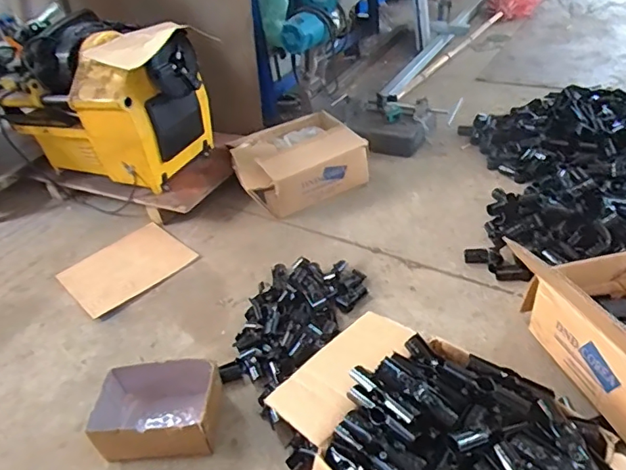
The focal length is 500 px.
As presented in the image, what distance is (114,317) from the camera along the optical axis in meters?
1.23

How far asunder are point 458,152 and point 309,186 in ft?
1.73

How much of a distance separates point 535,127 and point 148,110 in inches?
46.00

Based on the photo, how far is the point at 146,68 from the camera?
1308 mm

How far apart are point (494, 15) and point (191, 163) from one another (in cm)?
187.0

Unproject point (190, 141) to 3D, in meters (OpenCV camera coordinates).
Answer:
(-0.378, -0.291, 1.568)

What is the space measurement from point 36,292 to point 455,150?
1299 millimetres

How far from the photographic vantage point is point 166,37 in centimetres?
134.0

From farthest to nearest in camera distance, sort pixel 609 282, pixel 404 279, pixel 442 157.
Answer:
pixel 442 157 > pixel 404 279 > pixel 609 282

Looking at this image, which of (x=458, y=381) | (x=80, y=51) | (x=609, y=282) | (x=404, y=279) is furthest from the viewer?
(x=80, y=51)

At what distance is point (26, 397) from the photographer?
1058 millimetres

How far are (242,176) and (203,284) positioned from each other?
350mm

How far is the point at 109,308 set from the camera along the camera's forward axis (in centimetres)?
125.6

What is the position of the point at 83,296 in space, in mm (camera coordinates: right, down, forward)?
(-591, 159, 1308)

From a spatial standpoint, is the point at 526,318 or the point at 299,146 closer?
the point at 526,318

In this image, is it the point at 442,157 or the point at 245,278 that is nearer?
the point at 245,278

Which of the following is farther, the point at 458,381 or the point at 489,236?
the point at 489,236

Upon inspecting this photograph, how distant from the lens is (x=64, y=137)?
1.60 meters

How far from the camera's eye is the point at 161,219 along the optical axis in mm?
1520

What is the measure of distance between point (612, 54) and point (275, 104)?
1.50 meters

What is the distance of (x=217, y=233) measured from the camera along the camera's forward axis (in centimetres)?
144.6

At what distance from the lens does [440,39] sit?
8.026 feet

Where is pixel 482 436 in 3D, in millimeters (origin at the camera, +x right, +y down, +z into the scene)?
(229, 273, 677)
